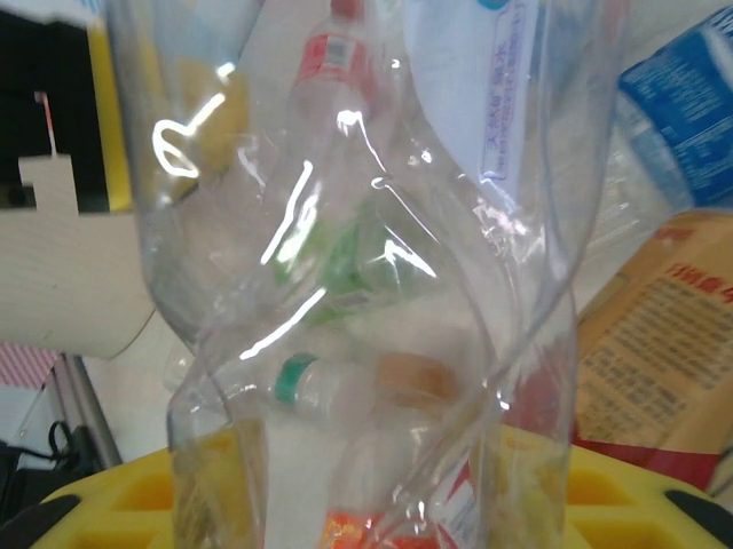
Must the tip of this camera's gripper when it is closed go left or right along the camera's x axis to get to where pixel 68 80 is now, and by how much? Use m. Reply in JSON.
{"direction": "left", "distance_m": 0.098}

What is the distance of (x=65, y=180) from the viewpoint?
1.334 feet

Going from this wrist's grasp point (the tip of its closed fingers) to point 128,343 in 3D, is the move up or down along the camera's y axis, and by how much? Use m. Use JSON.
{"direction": "down", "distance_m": 0.041}

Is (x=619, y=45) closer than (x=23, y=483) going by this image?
Yes

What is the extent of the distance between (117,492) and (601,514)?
6.7 cm

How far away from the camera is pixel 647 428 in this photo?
0.401 ft

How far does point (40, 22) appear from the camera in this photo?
14.2 centimetres

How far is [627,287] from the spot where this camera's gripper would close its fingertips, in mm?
103

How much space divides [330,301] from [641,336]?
10.51 inches

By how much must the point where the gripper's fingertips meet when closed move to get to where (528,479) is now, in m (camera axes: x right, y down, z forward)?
(0.024, -0.005, -0.026)

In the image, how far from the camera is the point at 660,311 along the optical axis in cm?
13.1

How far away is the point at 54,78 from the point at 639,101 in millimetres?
200

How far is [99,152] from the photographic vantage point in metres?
0.15

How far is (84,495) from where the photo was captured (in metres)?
0.06

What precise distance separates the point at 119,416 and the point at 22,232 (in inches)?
8.24

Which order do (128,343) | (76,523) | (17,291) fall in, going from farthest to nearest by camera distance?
(128,343), (17,291), (76,523)

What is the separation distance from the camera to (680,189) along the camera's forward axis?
0.16m

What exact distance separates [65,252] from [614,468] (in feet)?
1.52

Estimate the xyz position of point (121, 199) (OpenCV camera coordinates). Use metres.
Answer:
(-0.083, -0.027, 0.155)

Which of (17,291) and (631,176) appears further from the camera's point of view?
(17,291)

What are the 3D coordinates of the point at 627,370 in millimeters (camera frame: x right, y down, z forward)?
(78, 28, 130)

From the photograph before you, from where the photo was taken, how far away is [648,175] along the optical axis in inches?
6.51

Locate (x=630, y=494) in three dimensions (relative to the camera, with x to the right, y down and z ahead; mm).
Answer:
(38, 31, 63)

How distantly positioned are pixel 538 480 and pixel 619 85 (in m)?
0.16

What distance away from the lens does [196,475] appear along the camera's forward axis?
7.0cm

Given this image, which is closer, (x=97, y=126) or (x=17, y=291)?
(x=97, y=126)

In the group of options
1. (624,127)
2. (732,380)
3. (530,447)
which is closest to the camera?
(530,447)
